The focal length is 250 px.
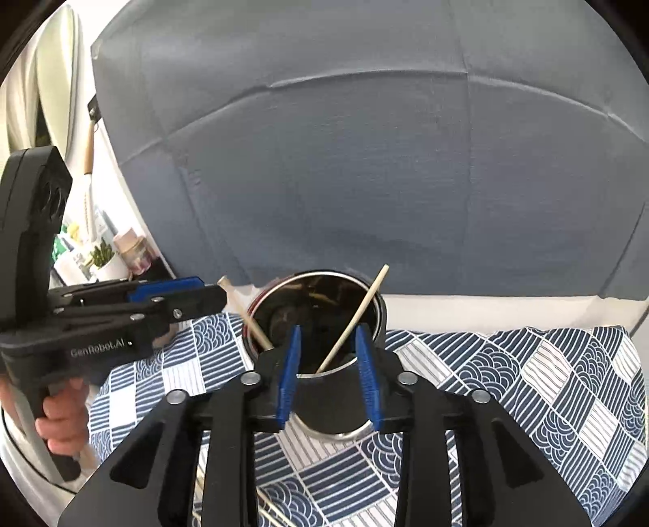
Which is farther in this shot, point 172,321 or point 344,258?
point 344,258

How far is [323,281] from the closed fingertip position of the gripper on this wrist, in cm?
8.9

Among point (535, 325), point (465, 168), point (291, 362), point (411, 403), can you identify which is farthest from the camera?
point (535, 325)

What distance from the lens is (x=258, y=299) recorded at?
0.654 feet

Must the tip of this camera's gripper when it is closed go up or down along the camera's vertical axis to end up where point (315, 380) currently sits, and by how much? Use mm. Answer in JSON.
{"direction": "down", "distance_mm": 29}

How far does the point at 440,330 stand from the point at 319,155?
28.5 centimetres

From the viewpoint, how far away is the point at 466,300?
34.2 cm

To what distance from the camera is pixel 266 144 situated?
0.265 m

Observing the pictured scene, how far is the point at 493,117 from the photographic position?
0.174 meters

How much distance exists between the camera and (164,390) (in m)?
0.305

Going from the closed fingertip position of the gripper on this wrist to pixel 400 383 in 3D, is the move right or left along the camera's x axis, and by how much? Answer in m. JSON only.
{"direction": "right", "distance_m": 0.025}

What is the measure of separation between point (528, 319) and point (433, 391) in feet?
1.207

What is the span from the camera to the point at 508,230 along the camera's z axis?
0.250 metres

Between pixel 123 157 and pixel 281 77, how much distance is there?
0.359 meters

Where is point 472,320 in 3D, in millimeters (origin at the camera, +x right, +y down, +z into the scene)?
(225, 76, 325)

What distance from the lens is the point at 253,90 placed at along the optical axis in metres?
0.220

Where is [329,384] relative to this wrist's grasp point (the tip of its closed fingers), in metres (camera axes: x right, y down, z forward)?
(0.003, 0.035, 0.015)

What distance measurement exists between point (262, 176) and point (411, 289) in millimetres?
266

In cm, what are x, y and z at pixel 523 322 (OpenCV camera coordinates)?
(31.1, 8.3, 29.2)

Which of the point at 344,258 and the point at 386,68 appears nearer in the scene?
the point at 386,68

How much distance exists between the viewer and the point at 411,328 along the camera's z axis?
0.342 metres

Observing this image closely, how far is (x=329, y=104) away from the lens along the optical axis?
218 mm

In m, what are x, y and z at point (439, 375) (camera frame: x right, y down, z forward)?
(0.146, 0.133, 0.270)

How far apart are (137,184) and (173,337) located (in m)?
0.302

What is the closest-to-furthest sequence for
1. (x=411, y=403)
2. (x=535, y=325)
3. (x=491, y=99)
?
(x=411, y=403), (x=491, y=99), (x=535, y=325)

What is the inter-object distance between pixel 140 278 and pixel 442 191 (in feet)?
1.940

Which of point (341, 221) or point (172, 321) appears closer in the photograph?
point (172, 321)
